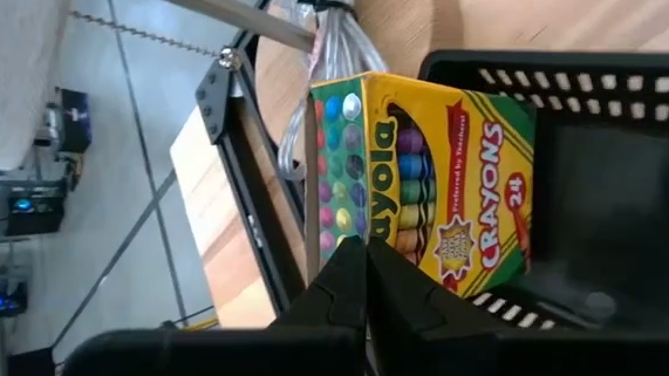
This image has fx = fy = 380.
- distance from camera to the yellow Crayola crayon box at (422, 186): 12.3 cm
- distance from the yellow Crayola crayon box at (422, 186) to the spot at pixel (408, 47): 9.4 cm
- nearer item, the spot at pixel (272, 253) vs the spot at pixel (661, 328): The spot at pixel (661, 328)
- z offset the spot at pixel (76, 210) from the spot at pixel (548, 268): 354.5 cm
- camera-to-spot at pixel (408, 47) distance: 18.7 cm
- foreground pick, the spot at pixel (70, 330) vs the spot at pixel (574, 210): The spot at pixel (574, 210)
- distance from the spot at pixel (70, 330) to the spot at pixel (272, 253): 457.8 cm
